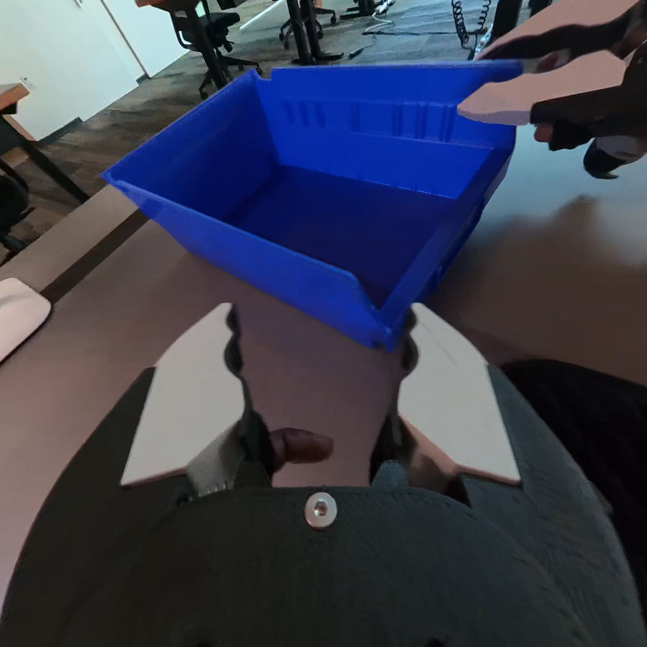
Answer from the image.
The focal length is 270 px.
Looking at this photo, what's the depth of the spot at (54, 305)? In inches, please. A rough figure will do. 13 in
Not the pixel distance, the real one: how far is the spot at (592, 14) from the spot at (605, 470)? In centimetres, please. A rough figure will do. 26 cm
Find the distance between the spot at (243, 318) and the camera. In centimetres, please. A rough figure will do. 26 cm
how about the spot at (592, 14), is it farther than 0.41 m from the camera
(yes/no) no
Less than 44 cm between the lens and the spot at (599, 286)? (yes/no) yes
